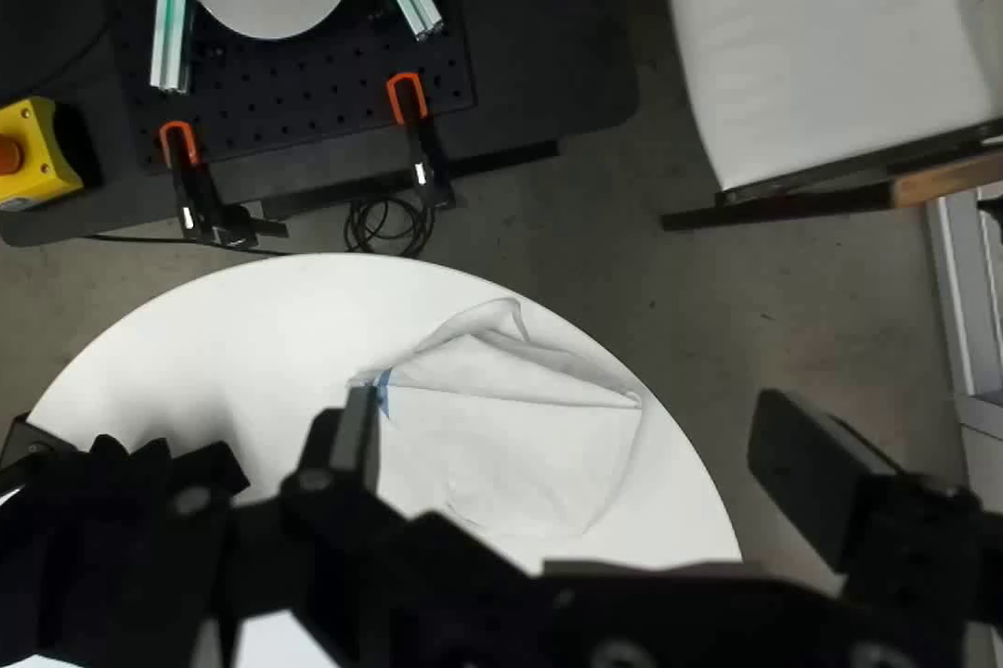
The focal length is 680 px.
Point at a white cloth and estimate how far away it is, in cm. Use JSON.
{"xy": [510, 416], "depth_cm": 66.7}
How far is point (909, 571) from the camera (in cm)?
9.0
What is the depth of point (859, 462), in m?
0.13
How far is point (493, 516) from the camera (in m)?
0.67
